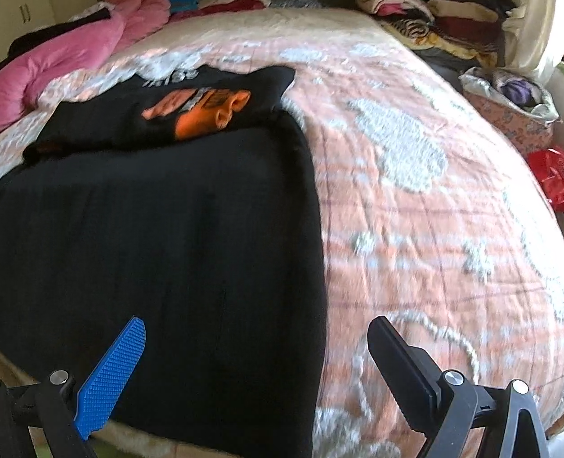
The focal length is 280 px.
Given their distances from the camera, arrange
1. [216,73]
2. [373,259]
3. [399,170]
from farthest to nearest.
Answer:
1. [216,73]
2. [399,170]
3. [373,259]

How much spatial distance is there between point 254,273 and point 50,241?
18.0cm

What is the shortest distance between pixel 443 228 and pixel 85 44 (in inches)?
39.76

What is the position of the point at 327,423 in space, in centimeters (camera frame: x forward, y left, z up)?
(11.1, -2.5, -9.6)

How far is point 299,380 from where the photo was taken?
121mm

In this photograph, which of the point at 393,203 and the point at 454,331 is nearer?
the point at 454,331

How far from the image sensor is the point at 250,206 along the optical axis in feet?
0.608

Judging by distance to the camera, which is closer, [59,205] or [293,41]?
[59,205]

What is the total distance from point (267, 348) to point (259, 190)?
4.25 inches

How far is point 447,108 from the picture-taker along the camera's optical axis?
13.18 inches

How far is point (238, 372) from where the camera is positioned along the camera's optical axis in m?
0.126

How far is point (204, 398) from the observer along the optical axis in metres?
0.119

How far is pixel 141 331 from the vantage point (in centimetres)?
10.0

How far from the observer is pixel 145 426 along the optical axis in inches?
4.40

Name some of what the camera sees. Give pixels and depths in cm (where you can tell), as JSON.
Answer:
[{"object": "pink duvet", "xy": [56, 69], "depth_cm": 50.6}, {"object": "red bag", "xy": [560, 177]}]

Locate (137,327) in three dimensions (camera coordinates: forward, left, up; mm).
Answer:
(96, 59, -40)

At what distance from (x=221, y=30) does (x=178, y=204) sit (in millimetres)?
953

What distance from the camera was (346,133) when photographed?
25.3cm
